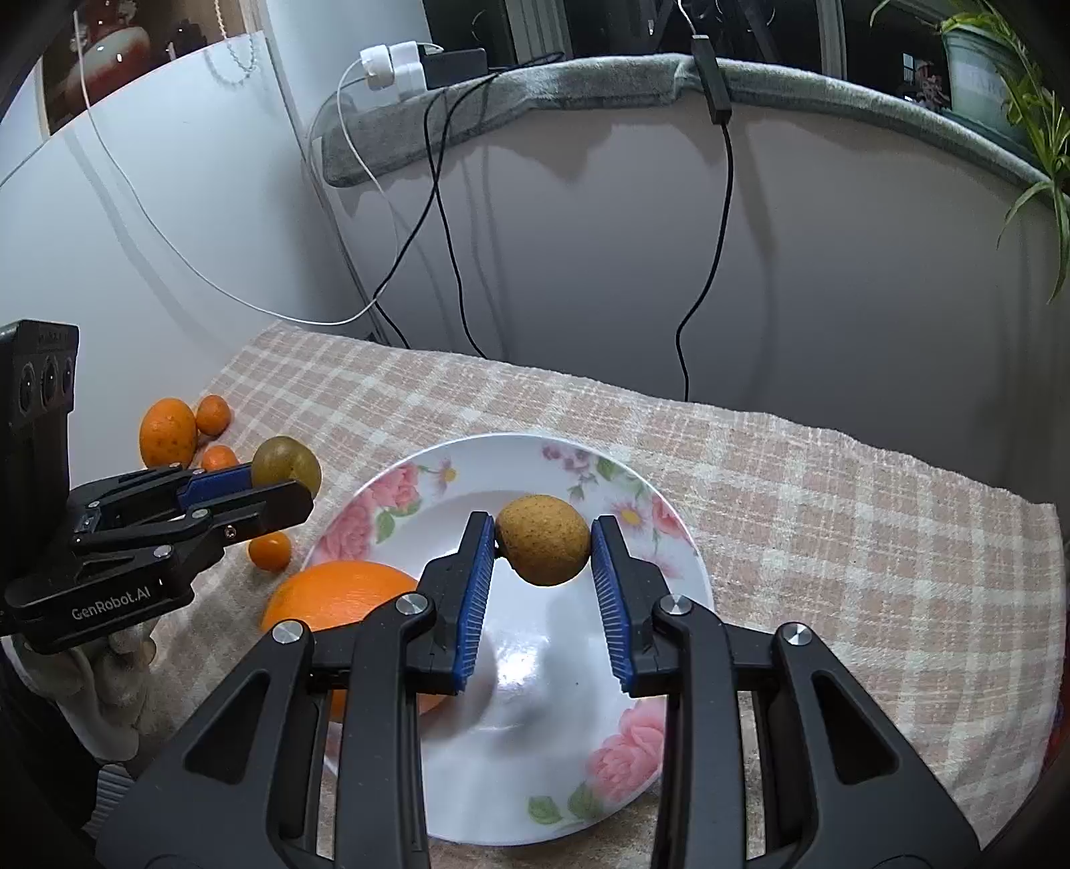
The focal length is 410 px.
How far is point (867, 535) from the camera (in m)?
0.156
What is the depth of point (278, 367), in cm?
35.8
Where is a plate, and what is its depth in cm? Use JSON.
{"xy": [402, 482], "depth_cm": 19.5}
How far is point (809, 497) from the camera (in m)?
0.179
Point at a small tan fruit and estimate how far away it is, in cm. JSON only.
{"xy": [544, 539], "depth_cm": 11.3}
